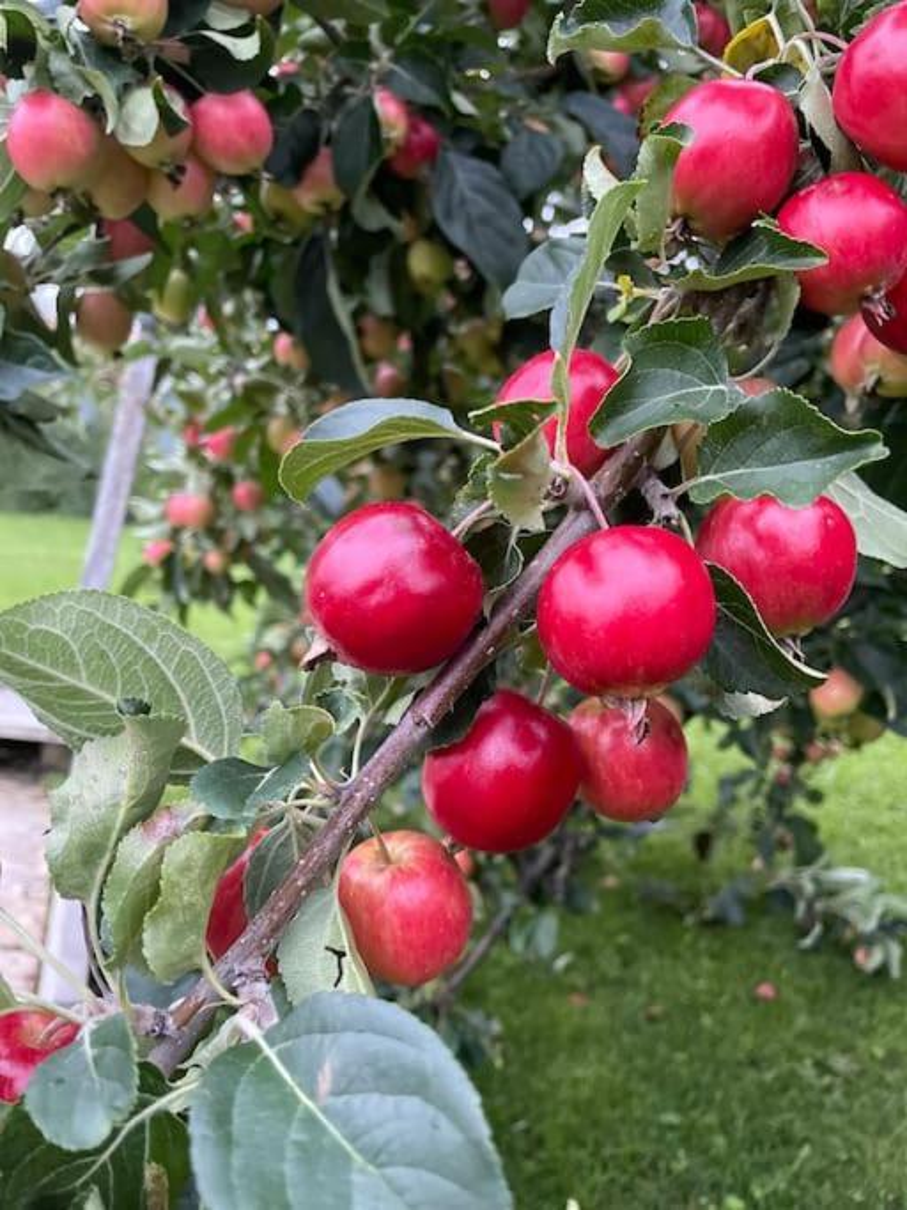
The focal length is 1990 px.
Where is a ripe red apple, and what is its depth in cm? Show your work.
Location: (392, 589)
Endpoints: (317, 546), (468, 633)
Size in the image = sqrt((468 - 317)^2 + (633 - 546)^2) = 174 px
Physical size ≈ 6.0 cm
Distance = focal length * physical size / size in the image = 1990 * 6.0 / 174 = 68.6 cm
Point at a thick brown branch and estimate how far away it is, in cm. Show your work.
Location: (395, 757)
Endpoints: (156, 1060), (651, 433)
Size in the image = sqrt((651 - 156)^2 + (1060 - 433)^2) = 799 px
Physical size ≈ 27.5 cm
Distance = focal length * physical size / size in the image = 1990 * 27.5 / 799 = 68.5 cm
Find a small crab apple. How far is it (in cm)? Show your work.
Location: (626, 612)
Endpoints: (548, 658), (704, 566)
Size in the image = sqrt((704 - 548)^2 + (658 - 566)^2) = 181 px
Physical size ≈ 6.0 cm
Distance = focal length * physical size / size in the image = 1990 * 6.0 / 181 = 66.0 cm
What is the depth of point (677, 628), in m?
0.657
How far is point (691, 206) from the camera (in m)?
0.755
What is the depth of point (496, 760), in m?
0.739
